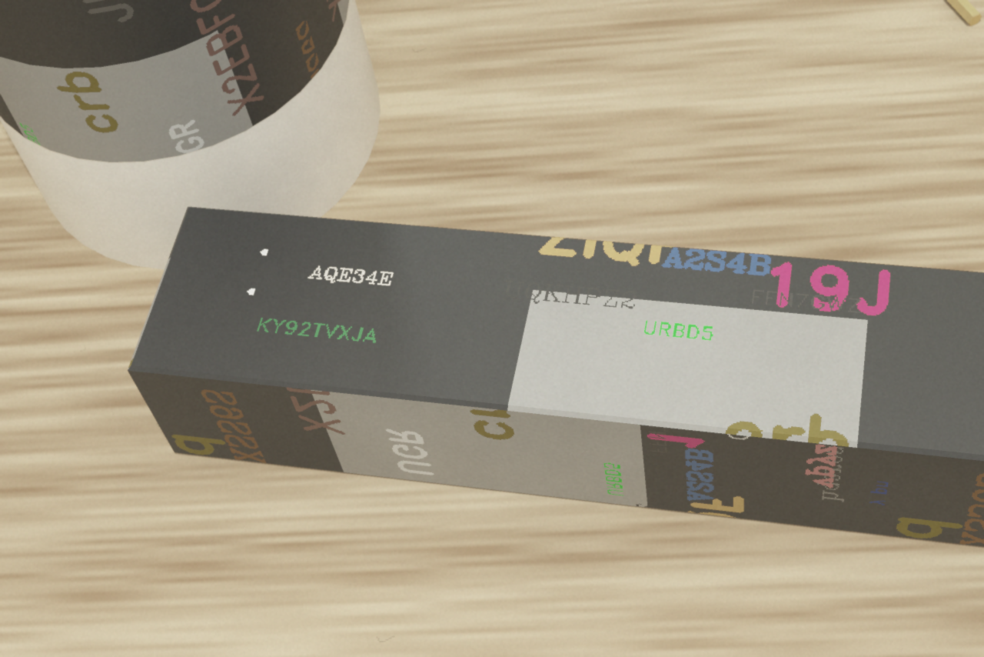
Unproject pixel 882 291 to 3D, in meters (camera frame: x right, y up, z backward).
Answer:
(0.076, 0.007, -0.317)

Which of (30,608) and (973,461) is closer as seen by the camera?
(973,461)

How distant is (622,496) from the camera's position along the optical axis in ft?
1.095

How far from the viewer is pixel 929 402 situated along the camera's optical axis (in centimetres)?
30.2

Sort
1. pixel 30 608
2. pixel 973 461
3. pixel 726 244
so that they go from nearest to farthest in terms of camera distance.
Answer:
pixel 973 461 < pixel 30 608 < pixel 726 244

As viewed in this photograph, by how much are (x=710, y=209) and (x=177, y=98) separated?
124 millimetres

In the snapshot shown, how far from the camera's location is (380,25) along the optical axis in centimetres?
42.4

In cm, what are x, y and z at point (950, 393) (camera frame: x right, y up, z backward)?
(8.5, -1.2, -30.3)

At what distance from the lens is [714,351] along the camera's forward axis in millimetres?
314

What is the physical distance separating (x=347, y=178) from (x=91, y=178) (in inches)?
2.43

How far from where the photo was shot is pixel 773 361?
0.311 meters

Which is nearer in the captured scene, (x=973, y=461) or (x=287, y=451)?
(x=973, y=461)

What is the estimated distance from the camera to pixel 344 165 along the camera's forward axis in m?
0.388

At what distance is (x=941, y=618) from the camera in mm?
316

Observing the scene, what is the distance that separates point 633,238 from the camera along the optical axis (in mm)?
375

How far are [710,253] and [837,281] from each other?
2.6cm

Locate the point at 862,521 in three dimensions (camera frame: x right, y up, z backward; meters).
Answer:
(0.073, -0.038, -0.323)

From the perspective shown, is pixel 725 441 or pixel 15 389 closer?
pixel 725 441

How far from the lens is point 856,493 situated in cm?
31.4

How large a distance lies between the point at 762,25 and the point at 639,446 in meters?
0.141

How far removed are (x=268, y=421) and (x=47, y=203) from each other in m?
0.101

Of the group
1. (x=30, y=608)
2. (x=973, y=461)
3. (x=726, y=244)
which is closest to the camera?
(x=973, y=461)

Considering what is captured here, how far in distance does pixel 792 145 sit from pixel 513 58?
0.075 metres
